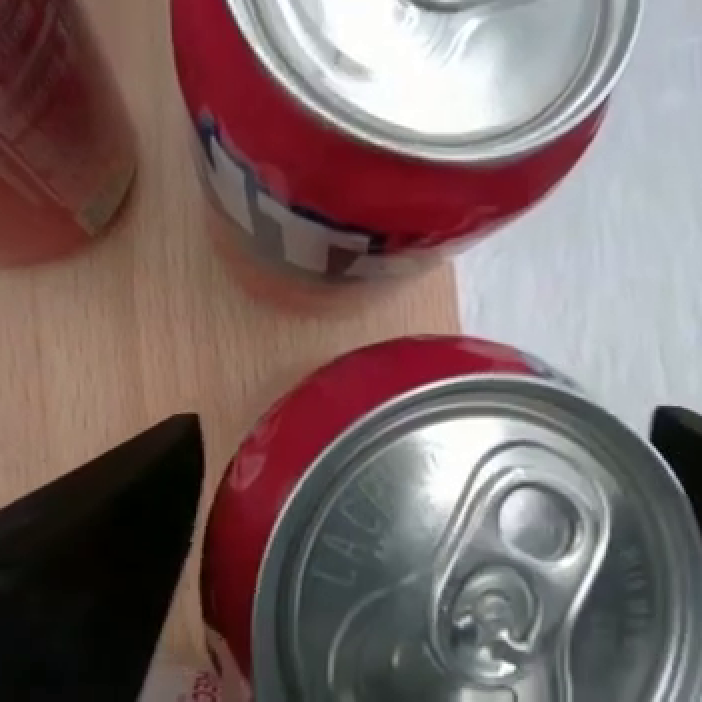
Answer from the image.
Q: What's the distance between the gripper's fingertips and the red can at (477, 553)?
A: 0.041 m.
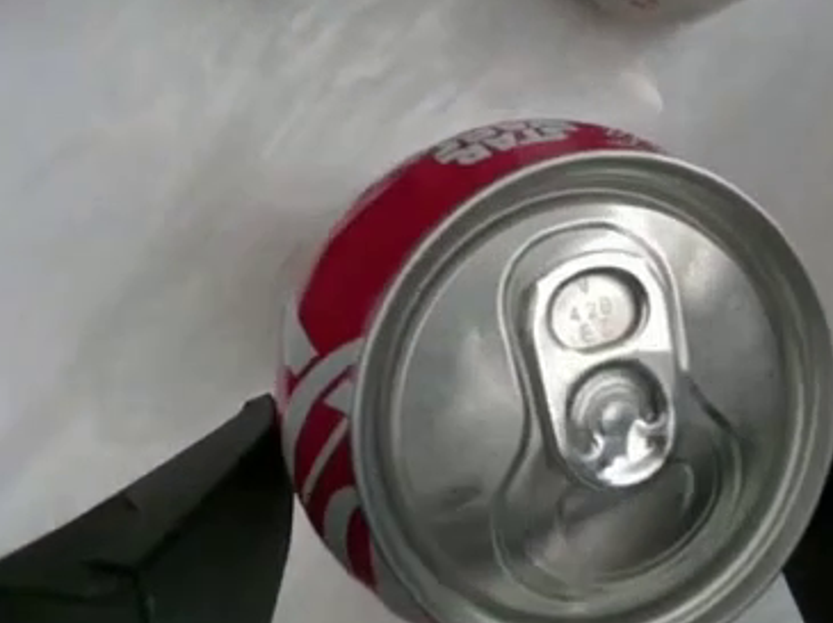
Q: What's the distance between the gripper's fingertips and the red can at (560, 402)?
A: 0.034 m.
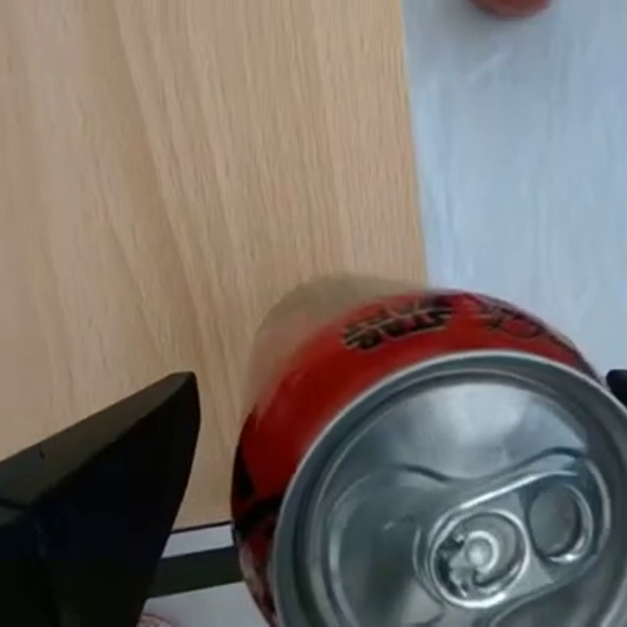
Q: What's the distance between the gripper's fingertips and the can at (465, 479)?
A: 0.034 m.
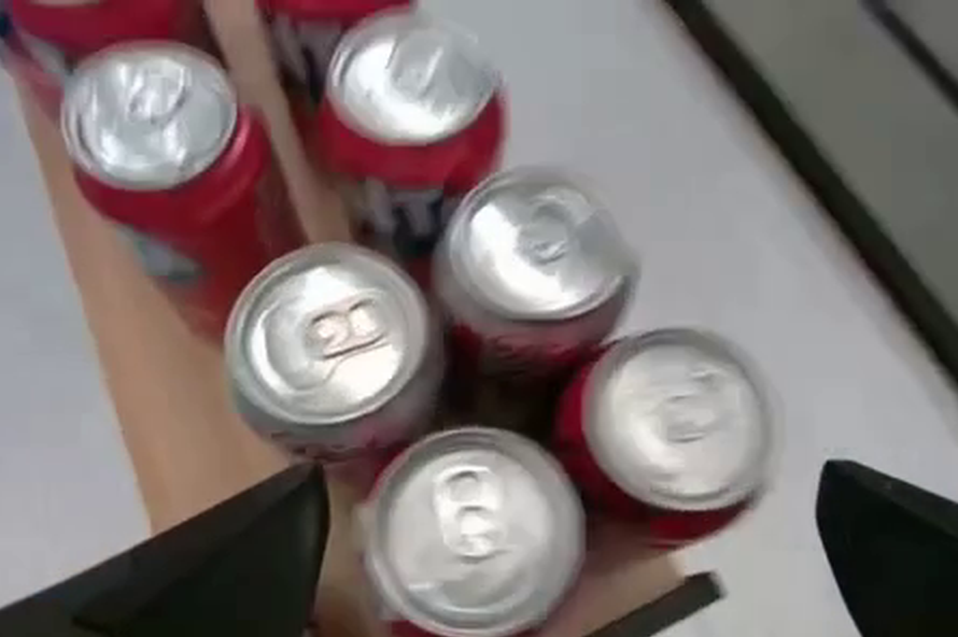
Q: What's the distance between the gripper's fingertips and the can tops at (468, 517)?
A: 0.076 m.
